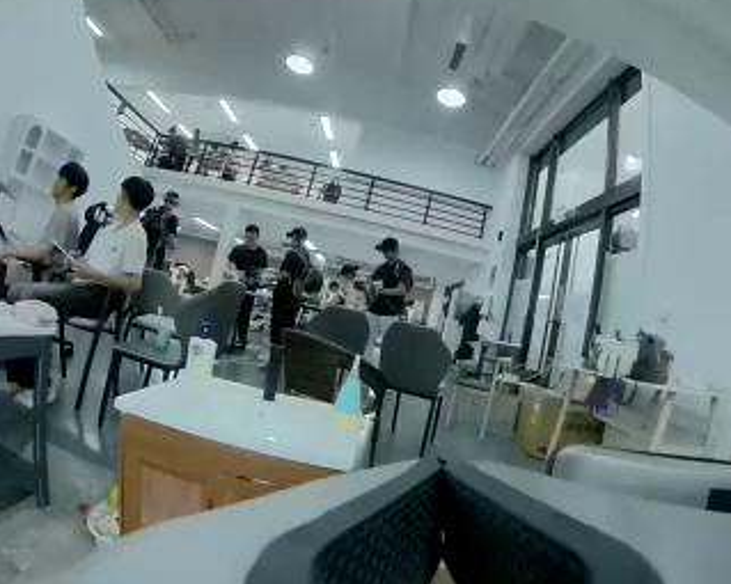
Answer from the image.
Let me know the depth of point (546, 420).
221.9 cm.
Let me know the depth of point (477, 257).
631.0 cm.
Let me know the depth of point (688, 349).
166.3 cm.
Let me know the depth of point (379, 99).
631.8 cm.
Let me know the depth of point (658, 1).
102.5 cm.
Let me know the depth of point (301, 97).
651.6 cm.
